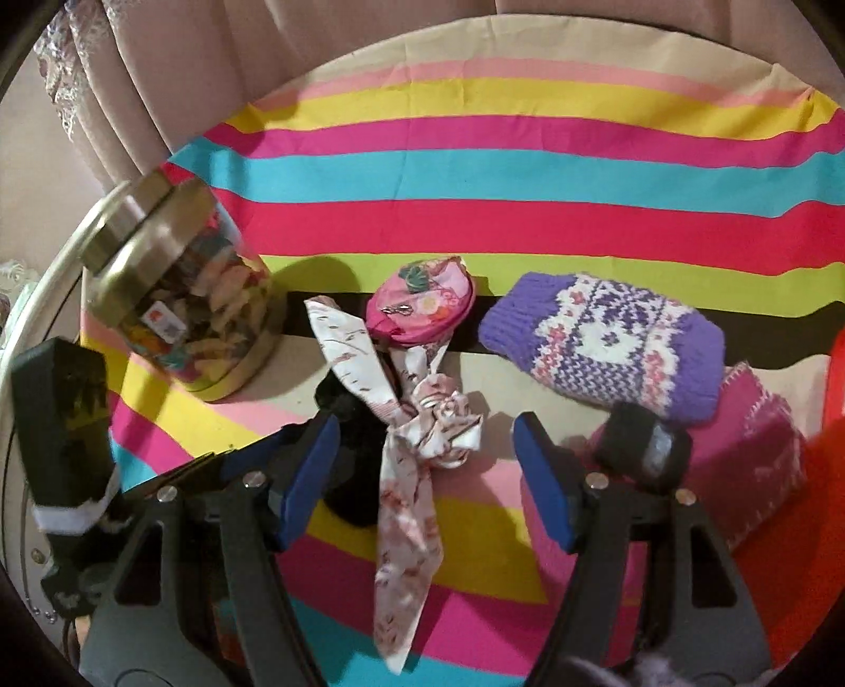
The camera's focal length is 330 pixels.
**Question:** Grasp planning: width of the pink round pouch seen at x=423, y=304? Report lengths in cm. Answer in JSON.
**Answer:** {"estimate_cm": 7.2}

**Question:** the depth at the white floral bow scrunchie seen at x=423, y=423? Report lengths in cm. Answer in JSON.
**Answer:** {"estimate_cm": 13.6}

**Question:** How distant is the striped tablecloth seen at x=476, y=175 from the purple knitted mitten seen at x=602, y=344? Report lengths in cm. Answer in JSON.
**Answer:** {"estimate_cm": 21.9}

